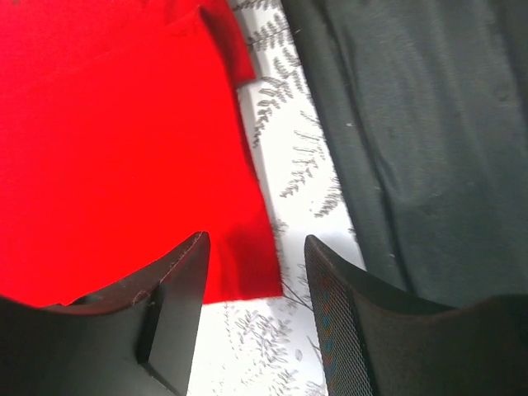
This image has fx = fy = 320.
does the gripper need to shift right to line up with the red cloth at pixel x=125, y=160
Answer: No
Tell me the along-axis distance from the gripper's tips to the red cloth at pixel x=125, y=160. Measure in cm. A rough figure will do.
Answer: 5 centimetres
